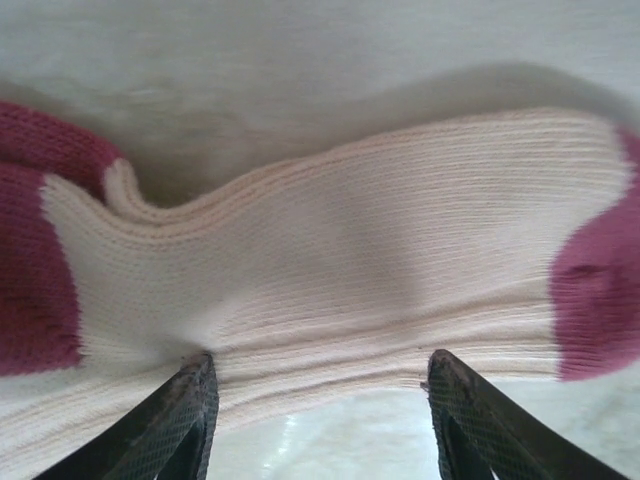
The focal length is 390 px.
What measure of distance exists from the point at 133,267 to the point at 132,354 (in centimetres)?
2.5

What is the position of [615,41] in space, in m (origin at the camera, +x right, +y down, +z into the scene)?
(0.066, -0.043, 0.085)

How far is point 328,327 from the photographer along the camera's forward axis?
0.097m

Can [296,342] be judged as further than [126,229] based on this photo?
Yes

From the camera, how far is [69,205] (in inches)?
2.69

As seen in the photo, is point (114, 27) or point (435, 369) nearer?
point (114, 27)

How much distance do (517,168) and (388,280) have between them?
0.122 ft

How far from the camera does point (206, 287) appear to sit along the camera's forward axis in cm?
8.3

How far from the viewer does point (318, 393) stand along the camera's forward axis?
11.5cm

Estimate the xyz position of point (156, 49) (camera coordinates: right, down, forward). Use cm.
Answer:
(-2.8, -3.3, 6.7)

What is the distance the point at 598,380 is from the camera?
0.523ft

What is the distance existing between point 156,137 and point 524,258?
0.090 metres

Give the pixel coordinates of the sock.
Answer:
(330, 251)

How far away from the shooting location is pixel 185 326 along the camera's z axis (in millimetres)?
87

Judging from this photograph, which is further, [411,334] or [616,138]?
[411,334]

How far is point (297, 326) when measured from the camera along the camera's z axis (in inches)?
3.74

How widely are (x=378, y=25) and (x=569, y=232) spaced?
0.066 m

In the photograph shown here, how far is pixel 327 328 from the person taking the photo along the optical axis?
0.319 feet
